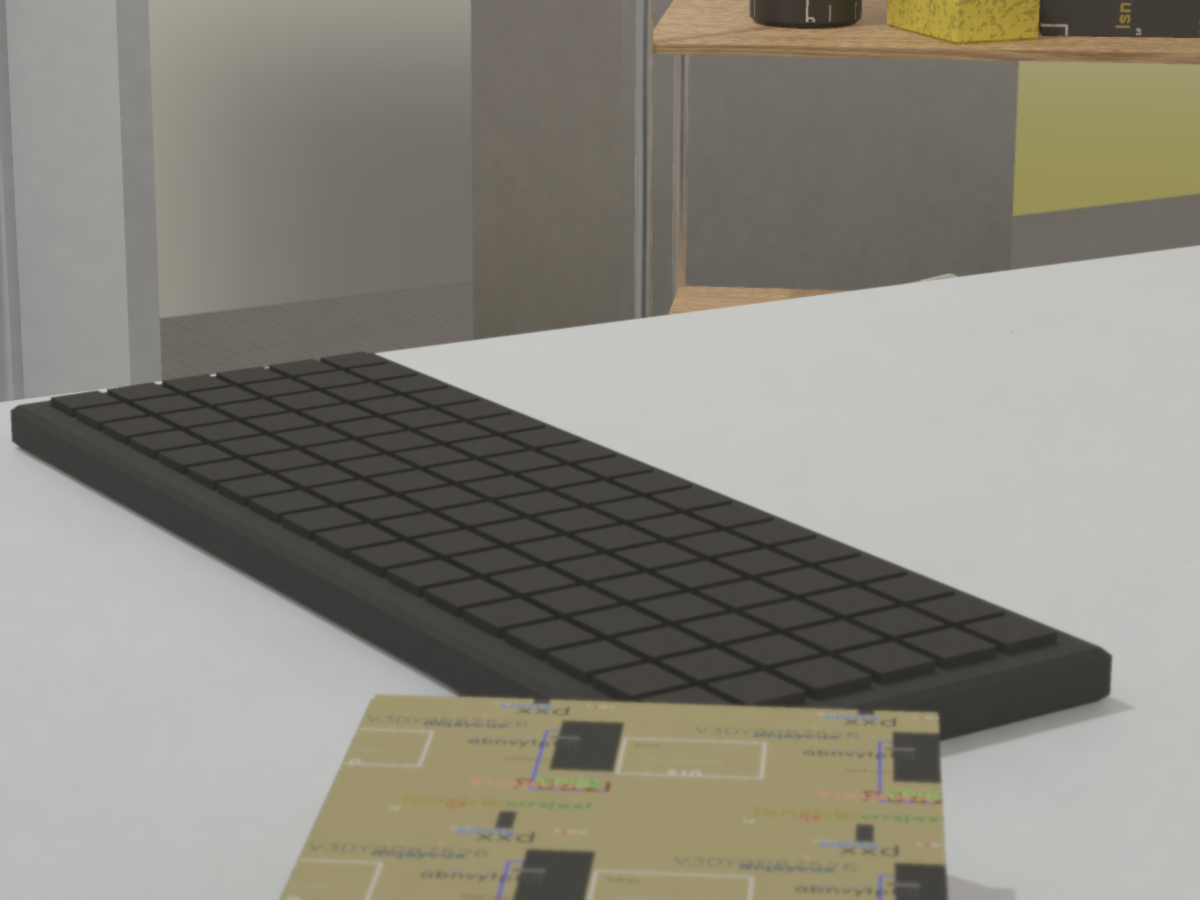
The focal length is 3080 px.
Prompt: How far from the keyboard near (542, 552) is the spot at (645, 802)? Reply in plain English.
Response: That's roughly 215 millimeters.

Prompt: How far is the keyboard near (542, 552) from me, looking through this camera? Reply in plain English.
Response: 800 millimeters from the camera.

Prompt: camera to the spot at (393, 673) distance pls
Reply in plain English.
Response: Maybe 760 millimeters.

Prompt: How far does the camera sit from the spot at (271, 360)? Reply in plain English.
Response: Depth: 4802 millimeters.

